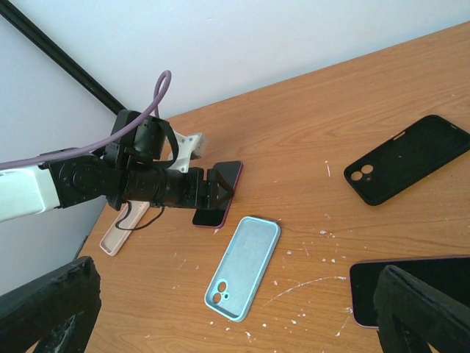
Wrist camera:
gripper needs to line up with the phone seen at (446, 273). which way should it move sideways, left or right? right
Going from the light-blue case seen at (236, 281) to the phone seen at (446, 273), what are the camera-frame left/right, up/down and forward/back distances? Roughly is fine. 22 cm right, then 6 cm up, then 13 cm back
